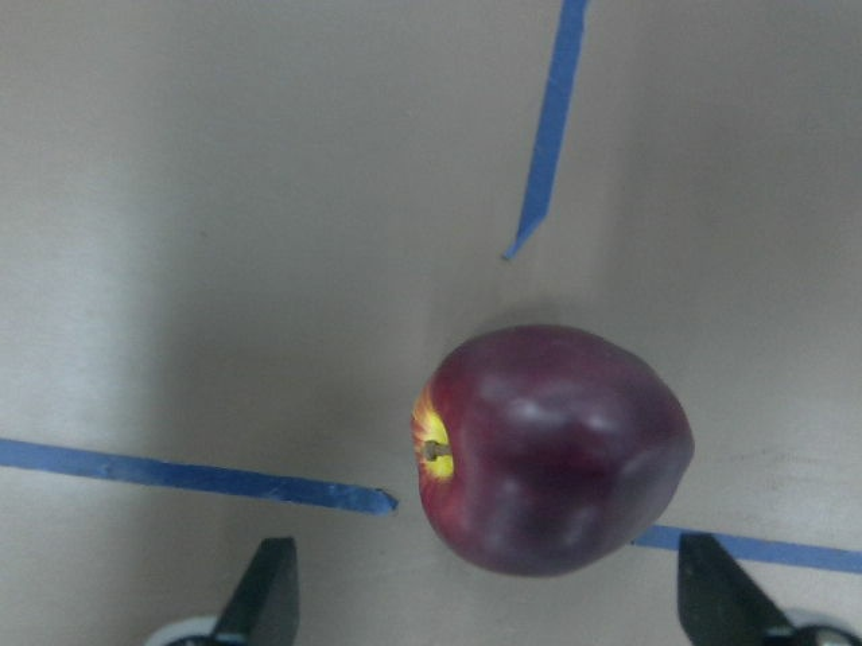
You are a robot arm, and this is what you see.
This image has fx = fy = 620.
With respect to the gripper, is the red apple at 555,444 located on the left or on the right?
Going by the photo, right.

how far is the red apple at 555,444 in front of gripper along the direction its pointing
3.1 cm along the approach axis.

